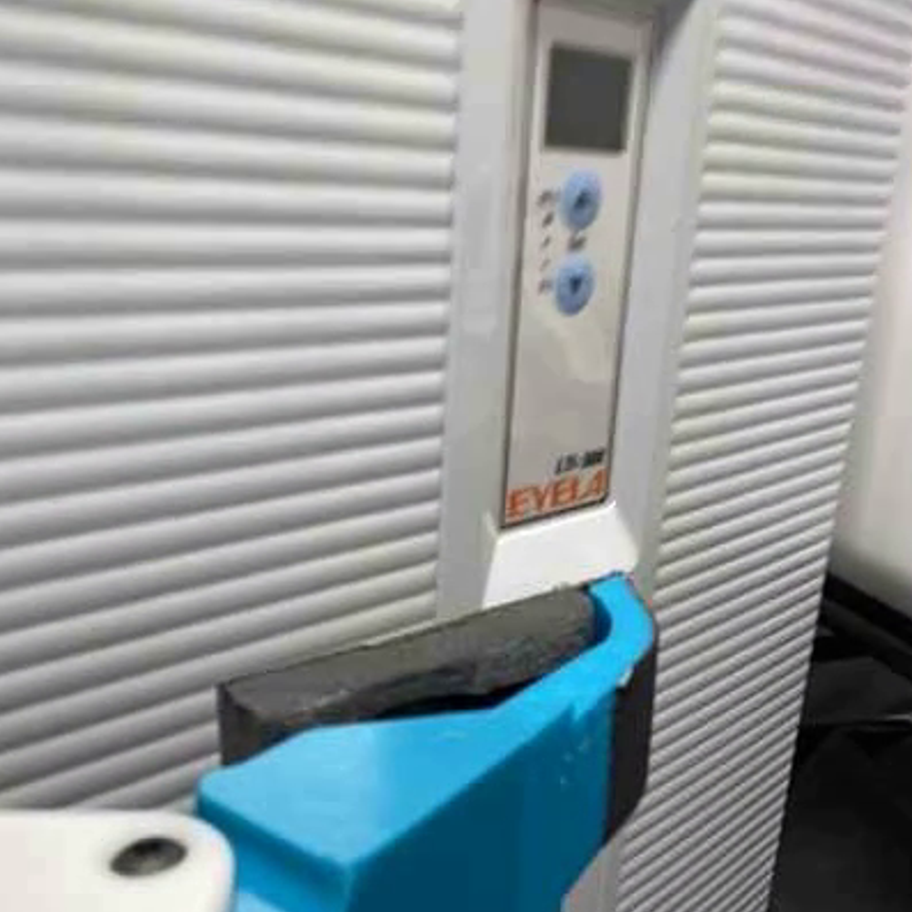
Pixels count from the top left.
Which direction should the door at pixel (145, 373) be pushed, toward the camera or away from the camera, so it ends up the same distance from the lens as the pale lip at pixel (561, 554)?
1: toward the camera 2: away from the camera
2
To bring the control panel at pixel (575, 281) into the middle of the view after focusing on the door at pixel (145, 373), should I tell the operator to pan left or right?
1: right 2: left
1
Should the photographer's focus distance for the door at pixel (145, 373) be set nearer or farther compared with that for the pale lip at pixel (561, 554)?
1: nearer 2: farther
1
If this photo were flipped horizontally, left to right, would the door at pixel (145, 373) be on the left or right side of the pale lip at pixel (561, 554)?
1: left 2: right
2
